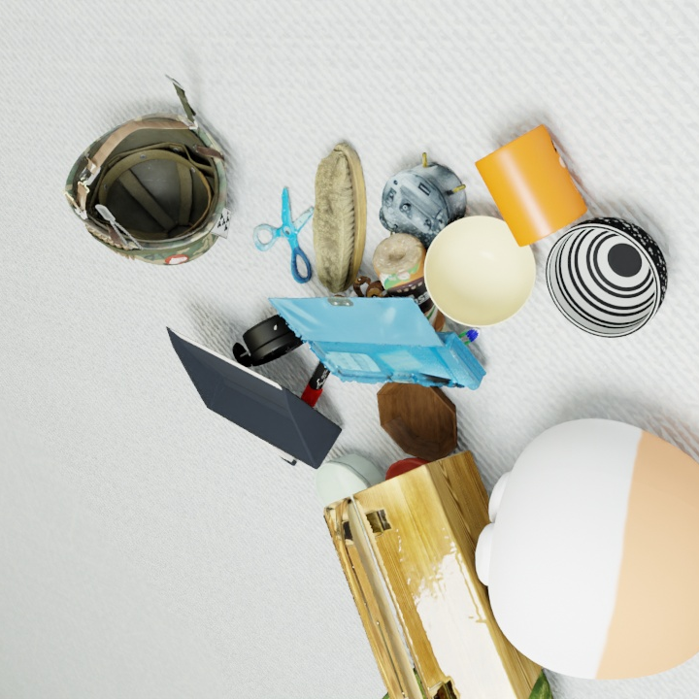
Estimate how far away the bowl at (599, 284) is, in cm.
88.4
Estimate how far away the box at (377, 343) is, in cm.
106.8
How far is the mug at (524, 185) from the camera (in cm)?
90.3
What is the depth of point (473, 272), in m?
0.936
